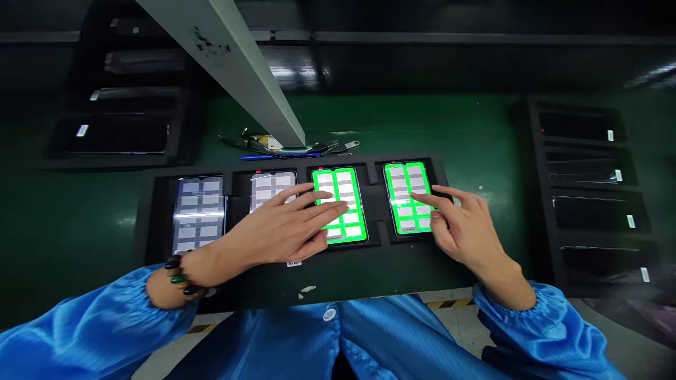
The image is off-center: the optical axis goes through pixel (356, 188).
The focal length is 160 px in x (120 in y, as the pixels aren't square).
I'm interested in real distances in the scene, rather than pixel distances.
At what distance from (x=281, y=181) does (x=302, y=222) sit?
12.2 centimetres

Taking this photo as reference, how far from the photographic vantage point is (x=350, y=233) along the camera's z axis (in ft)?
0.87

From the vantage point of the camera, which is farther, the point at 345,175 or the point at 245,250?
the point at 345,175

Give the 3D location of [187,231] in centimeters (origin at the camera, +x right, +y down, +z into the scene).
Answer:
(-26.3, 8.9, 25.6)

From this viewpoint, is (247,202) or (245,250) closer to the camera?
(245,250)

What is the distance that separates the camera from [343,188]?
11.09 inches

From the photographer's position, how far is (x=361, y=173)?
301 millimetres

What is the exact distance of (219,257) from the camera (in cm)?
17.5

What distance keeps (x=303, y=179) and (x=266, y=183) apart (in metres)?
0.07

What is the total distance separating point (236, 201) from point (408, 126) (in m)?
0.38

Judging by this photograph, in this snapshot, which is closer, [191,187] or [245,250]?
[245,250]

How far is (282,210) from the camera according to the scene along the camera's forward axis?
19.7cm

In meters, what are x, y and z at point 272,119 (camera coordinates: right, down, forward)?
(-0.108, -0.119, 0.214)

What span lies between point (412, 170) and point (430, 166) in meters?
0.03

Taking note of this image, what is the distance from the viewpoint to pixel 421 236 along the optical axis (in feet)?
0.91

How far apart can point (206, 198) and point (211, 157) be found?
103 mm

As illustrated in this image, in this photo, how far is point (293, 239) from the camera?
190 mm

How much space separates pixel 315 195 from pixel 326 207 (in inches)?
1.06

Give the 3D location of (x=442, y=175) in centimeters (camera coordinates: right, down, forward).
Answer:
(15.4, -3.0, 29.0)

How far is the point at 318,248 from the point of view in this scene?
8.28 inches

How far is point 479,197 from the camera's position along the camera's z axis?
0.24 metres
